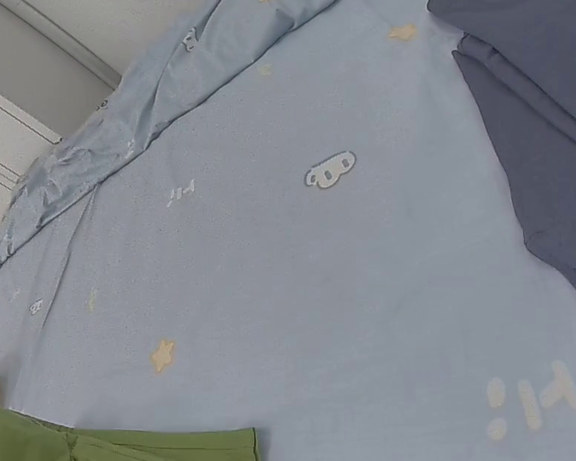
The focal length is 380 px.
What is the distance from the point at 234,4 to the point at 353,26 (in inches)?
10.62

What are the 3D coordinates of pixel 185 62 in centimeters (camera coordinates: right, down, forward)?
(-17.1, -31.2, 68.1)

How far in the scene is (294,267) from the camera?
1.067 feet

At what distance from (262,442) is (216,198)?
28.7cm

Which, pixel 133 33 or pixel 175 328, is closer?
pixel 175 328

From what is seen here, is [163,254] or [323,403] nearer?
[323,403]

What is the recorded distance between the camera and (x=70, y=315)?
0.513m

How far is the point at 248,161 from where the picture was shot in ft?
1.510

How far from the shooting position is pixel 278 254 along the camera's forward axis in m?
0.344

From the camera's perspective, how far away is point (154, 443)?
26.8cm

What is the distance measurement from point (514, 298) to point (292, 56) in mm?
453

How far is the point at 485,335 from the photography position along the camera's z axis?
0.215m

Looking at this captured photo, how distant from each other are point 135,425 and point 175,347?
8.7 cm

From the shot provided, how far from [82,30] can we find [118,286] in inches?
60.64

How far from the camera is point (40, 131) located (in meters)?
1.279

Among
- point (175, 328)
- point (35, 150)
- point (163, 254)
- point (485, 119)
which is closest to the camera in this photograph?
point (485, 119)

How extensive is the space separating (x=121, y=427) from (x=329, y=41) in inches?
20.83

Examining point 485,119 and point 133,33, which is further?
point 133,33

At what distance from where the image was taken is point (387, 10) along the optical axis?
476mm

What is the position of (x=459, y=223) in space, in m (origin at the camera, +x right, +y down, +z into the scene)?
(0.117, -0.008, 0.268)

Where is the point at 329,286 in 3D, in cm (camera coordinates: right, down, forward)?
(3.2, 4.1, 29.5)

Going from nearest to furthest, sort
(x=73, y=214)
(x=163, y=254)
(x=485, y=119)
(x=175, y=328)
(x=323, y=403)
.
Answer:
(x=323, y=403), (x=485, y=119), (x=175, y=328), (x=163, y=254), (x=73, y=214)

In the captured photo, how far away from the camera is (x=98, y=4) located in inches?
55.63
